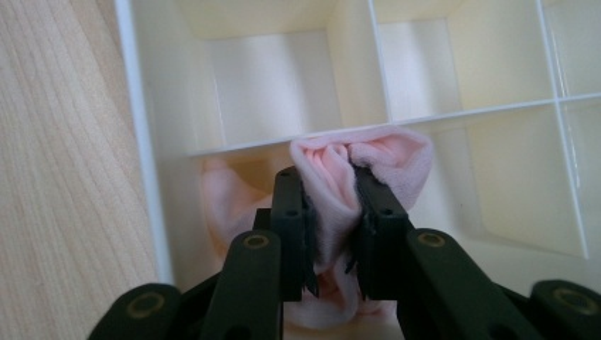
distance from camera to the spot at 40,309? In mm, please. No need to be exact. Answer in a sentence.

I'd say 127 millimeters.

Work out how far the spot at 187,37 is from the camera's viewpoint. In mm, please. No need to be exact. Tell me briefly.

About 140 millimeters from the camera.

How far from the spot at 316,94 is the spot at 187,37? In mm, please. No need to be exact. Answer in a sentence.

They're about 64 millimeters apart.

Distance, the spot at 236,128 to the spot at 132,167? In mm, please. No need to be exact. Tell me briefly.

approx 48 millimeters

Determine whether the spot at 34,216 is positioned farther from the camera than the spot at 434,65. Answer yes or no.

no

